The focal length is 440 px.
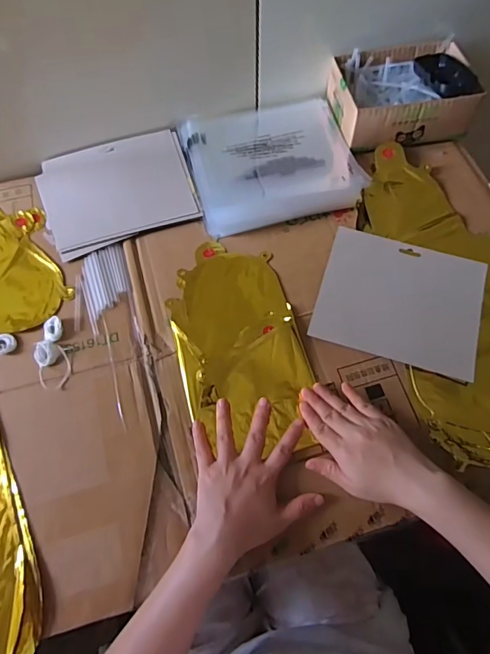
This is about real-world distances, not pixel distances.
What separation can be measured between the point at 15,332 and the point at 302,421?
1.204 feet

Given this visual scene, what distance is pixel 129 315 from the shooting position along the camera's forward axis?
550 millimetres

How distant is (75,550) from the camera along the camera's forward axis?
444 mm

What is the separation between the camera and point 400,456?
433mm

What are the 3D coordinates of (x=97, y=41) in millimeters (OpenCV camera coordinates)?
(-276, -533, 817)

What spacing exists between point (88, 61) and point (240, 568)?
88.6cm

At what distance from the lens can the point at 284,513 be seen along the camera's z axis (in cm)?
43.8

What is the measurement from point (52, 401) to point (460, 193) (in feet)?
1.969

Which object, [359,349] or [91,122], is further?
[91,122]

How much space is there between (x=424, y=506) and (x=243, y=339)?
0.257 meters

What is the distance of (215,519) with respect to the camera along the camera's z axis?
419 mm

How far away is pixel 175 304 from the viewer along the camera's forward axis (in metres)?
0.550

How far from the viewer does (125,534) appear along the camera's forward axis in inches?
17.77

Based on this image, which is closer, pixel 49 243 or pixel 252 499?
pixel 252 499

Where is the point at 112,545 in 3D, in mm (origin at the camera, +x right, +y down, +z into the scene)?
(-136, 223, 446)

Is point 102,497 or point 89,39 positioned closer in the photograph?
point 102,497

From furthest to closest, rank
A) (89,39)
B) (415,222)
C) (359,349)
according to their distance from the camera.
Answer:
(89,39), (415,222), (359,349)

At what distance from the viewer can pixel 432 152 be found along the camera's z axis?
651 mm

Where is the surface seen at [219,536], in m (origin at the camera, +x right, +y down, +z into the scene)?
(-0.024, 0.193, 0.402)

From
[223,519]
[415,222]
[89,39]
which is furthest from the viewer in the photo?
[89,39]

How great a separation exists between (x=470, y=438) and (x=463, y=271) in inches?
8.25

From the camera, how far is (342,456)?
0.450 meters

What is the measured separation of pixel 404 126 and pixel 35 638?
747mm
